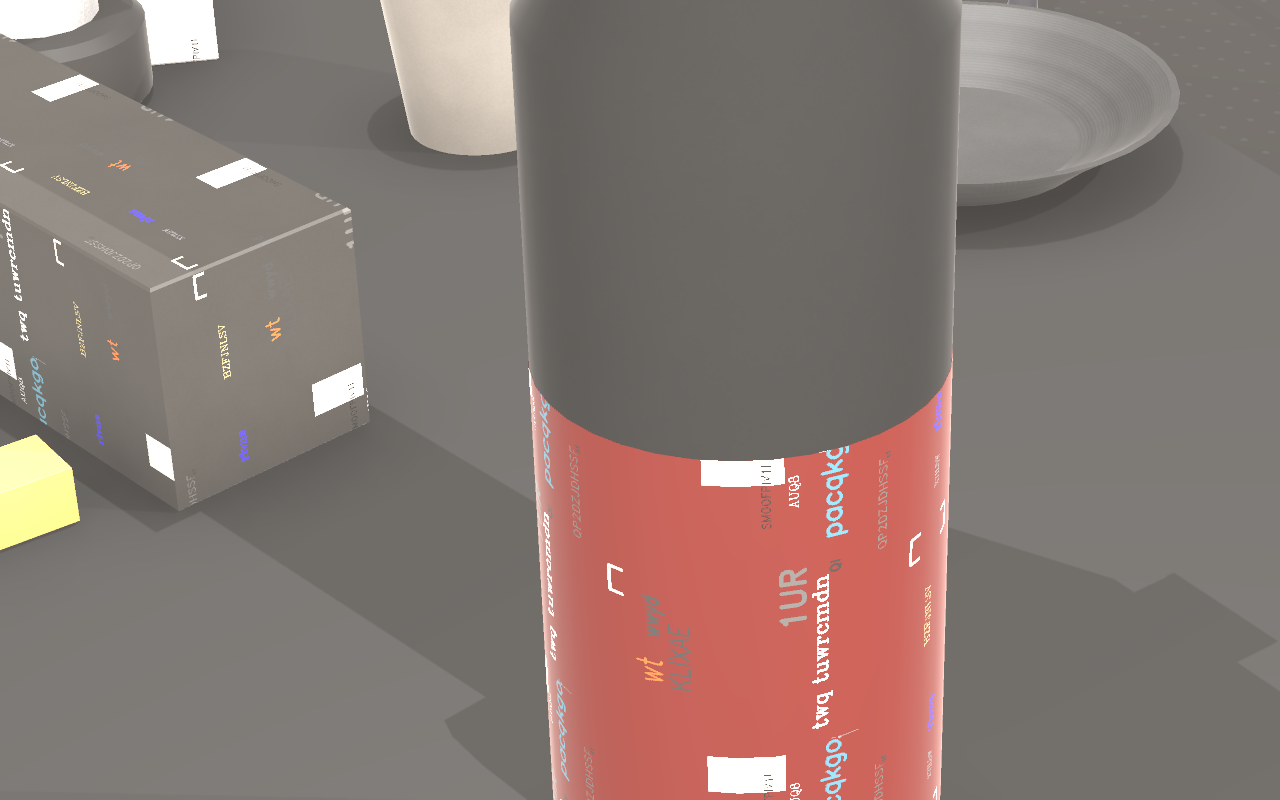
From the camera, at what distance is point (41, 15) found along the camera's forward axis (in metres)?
1.058

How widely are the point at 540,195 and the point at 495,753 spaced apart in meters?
0.222

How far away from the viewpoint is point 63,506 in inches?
32.89

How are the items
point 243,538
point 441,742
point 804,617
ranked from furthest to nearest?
point 243,538 > point 441,742 > point 804,617

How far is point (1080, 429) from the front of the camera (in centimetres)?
86.9

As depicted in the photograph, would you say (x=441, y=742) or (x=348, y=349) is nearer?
(x=441, y=742)

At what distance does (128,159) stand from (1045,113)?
35.0 cm

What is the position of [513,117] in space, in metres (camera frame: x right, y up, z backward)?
(-0.045, 0.102, -1.040)

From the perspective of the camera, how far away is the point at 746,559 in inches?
22.64

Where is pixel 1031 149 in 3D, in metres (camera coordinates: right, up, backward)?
(0.139, 0.089, -1.027)

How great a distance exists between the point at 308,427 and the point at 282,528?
0.044 m

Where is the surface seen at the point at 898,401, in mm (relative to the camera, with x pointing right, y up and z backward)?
(51, 0, -571)

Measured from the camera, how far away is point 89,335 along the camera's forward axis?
0.844m

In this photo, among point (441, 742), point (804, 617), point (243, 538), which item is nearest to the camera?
point (804, 617)

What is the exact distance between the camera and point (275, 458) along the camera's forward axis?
0.862 meters

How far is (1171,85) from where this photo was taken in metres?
1.023

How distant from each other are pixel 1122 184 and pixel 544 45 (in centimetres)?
50.3

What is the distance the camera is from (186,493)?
0.843 metres

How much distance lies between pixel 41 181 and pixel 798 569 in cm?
37.3

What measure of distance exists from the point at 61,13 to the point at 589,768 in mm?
532

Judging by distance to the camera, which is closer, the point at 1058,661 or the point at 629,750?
the point at 629,750

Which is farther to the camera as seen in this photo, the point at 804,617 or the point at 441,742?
the point at 441,742

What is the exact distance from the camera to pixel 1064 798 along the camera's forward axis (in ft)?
2.352
